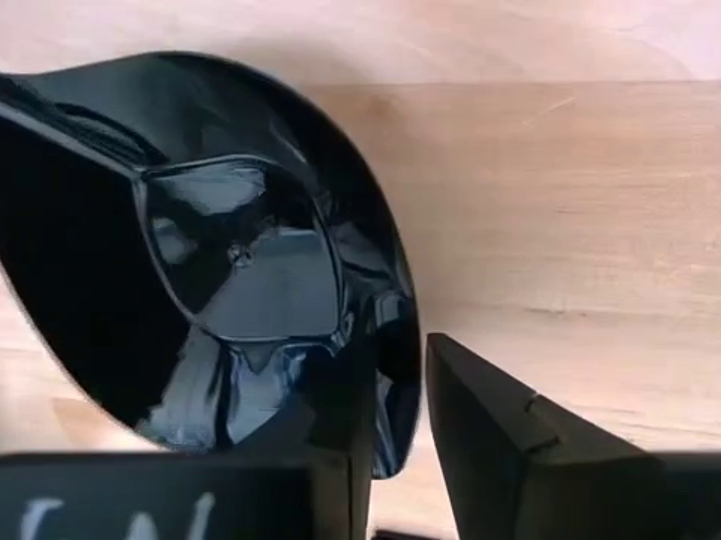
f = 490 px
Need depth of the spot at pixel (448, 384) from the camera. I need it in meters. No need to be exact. Its depth is about 0.08m.
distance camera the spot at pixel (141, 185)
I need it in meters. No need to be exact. About 0.10m.
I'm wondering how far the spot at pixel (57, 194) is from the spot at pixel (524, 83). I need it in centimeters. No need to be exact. 9cm
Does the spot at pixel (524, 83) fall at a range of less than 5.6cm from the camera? No.
